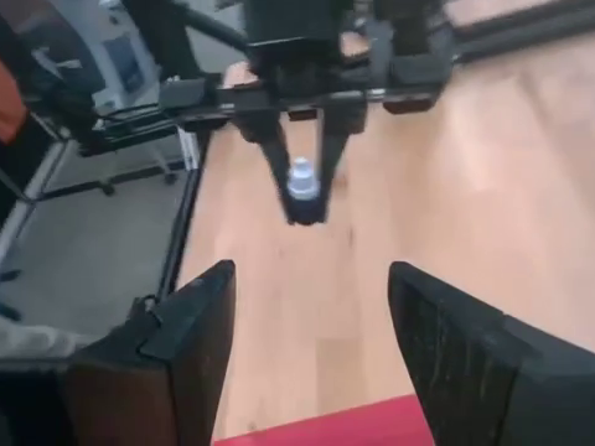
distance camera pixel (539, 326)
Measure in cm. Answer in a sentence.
Along the camera's viewing axis, pixel (539, 326) is 36.9 cm out.
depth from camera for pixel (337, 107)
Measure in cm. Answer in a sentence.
In camera coordinates, pixel (337, 107) has a depth of 24.4 cm.
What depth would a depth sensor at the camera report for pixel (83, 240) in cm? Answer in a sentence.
The estimated depth of pixel (83, 240) from the camera is 197.0 cm.
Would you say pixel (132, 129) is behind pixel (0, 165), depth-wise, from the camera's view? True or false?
False
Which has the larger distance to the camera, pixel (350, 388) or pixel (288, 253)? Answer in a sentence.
Given pixel (350, 388) and pixel (288, 253), the farther one from the lens is pixel (288, 253).
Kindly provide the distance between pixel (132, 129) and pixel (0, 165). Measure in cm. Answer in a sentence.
The distance separating pixel (132, 129) and pixel (0, 165) is roughly 202.6 cm.
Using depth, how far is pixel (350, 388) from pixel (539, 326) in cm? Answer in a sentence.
As the crow flies, pixel (350, 388) to pixel (539, 326) is 17.8 cm.
